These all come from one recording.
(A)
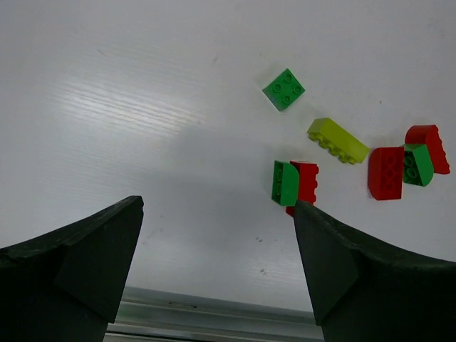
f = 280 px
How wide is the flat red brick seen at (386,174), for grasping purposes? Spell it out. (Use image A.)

Four centimetres

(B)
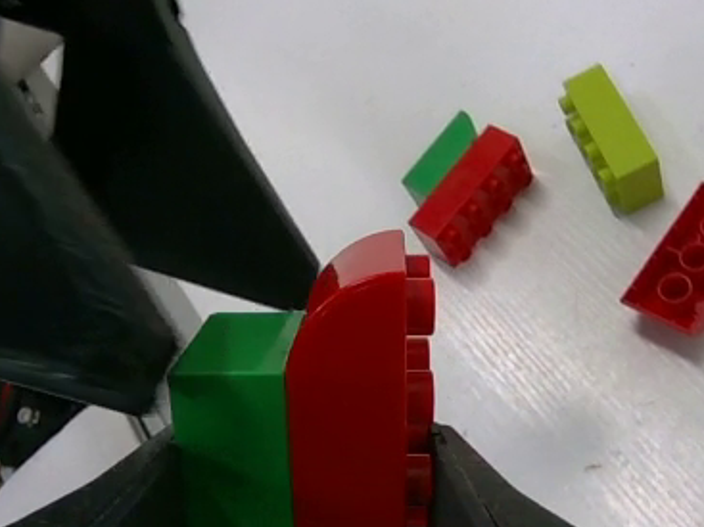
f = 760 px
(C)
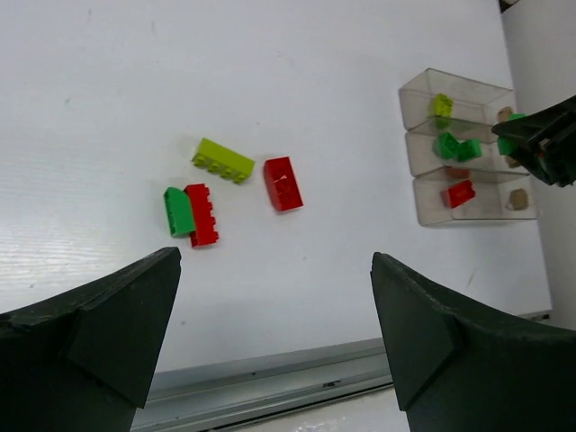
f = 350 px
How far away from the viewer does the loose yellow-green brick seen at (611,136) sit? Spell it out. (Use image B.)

Thirty-three centimetres

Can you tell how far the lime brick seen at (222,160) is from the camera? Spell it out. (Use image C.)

Thirty-eight centimetres

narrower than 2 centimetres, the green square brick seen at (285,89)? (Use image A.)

No

